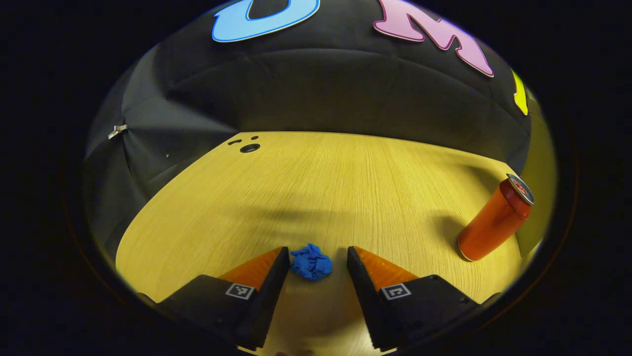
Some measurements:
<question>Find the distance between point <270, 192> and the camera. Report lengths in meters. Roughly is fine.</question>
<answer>It's 0.22 m away.</answer>
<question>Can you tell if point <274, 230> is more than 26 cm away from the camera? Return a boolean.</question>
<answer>false</answer>
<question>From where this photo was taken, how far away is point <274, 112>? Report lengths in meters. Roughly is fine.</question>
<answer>That's 0.38 m.</answer>
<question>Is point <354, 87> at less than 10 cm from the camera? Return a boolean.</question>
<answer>false</answer>
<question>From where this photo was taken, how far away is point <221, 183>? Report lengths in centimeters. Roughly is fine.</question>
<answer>About 24 cm from the camera.</answer>
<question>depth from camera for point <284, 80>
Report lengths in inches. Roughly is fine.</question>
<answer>Depth: 12 in.</answer>
